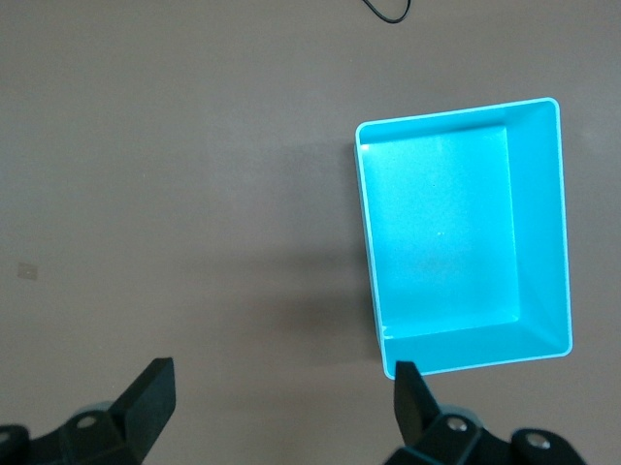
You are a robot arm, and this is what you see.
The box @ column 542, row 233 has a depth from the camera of forty-nine centimetres.
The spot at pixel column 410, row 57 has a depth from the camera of fifty-three centimetres.
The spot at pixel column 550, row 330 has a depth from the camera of fifty centimetres.
